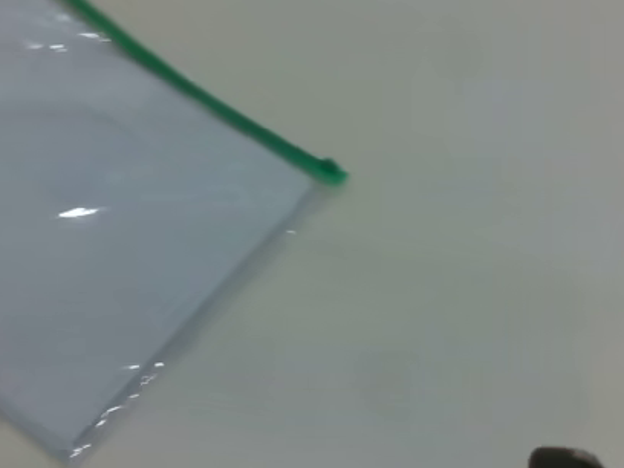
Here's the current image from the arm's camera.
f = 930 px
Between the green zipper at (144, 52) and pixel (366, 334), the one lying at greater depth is the green zipper at (144, 52).
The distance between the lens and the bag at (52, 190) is 54.0 centimetres.
